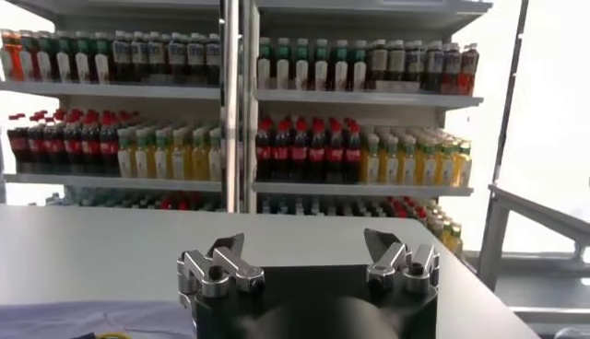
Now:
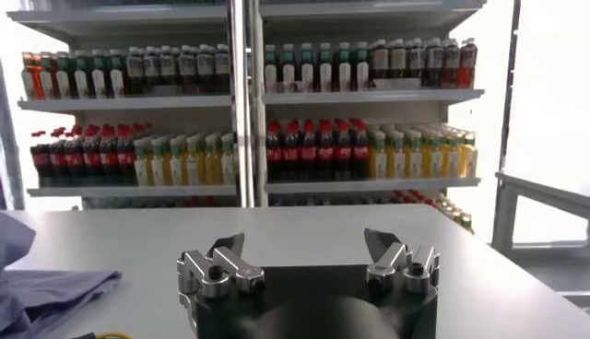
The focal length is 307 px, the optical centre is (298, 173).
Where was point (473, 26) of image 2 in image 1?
[476, 30]
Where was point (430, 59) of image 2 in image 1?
[430, 63]
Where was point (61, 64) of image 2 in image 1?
[42, 45]
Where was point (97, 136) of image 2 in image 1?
[79, 123]
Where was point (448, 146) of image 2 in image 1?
[443, 153]
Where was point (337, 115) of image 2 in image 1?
[331, 115]
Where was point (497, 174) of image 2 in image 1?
[490, 186]
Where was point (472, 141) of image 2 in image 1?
[467, 150]
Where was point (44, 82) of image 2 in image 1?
[24, 62]
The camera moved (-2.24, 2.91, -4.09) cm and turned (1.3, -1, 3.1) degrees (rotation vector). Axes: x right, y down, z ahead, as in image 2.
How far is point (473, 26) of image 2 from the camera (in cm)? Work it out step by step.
Match in image 1: (476, 30)
Lens distortion: small
Without the rotation = (476, 30) rotated by (-1.3, 1, -3.1) degrees = (473, 27)
Disparity in y = 27 - 26 = 1 px, too small to triangulate
Estimated depth ≈ 153.3 cm
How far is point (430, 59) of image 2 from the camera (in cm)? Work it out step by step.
Match in image 1: (430, 63)
Lens distortion: small
Without the rotation = (430, 63) rotated by (-1.3, 1, -3.1) degrees = (429, 63)
Disparity in y = 63 - 59 = 4 px, too small to triangulate
Estimated depth ≈ 120.2 cm
